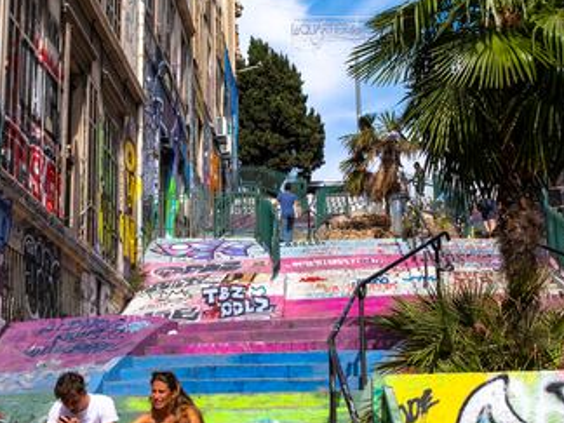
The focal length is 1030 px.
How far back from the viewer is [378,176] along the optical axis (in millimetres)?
29450

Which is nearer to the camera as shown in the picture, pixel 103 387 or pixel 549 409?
pixel 549 409

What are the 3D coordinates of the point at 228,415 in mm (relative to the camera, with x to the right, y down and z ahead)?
(-470, 1793, 9047)

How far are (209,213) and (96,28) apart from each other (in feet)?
24.8

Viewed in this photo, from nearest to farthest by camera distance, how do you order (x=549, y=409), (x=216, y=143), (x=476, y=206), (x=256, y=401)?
1. (x=549, y=409)
2. (x=256, y=401)
3. (x=476, y=206)
4. (x=216, y=143)

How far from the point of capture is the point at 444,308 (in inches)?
383

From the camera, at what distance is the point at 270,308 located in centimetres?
1645

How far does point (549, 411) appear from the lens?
7.71 meters

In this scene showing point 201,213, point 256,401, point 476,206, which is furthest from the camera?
point 201,213

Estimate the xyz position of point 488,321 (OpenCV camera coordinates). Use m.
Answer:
(1.89, 1.01, 9.56)

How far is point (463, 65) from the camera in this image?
1054 cm

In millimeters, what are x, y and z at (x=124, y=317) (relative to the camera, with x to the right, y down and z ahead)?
(-2018, 1359, 13110)

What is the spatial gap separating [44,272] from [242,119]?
4060 centimetres

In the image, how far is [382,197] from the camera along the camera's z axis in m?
28.4

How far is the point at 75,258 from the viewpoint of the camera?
15.5 m

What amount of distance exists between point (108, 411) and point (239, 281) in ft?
32.0

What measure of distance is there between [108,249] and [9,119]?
5471 millimetres

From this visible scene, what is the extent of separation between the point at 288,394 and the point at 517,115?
3.60 metres

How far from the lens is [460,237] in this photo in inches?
786

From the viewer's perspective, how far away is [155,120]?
22750 millimetres

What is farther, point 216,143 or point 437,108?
point 216,143

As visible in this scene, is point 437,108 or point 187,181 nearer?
point 437,108

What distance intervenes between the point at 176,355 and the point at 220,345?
32.6 inches
